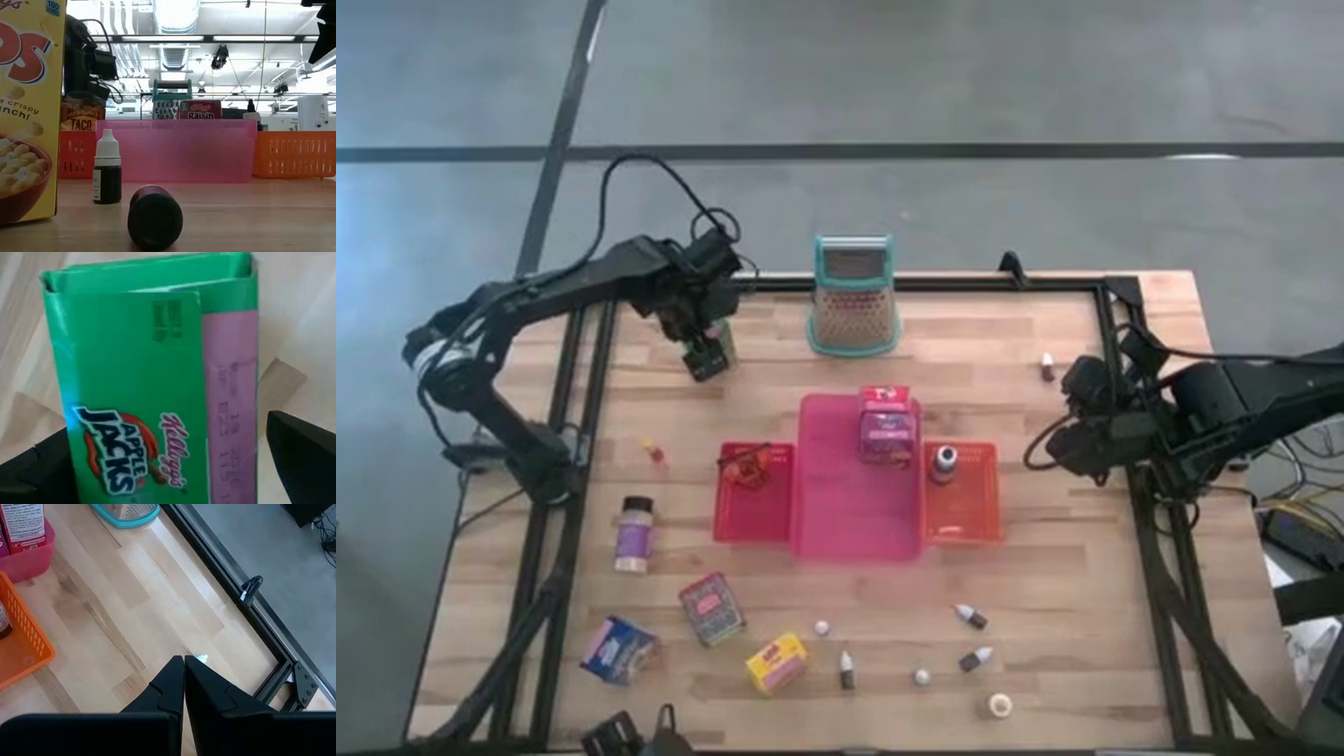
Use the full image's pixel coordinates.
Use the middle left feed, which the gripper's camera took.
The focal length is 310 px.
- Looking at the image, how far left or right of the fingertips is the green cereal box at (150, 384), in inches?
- Left by 0.5 in.
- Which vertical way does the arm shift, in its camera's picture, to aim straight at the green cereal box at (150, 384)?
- Up.
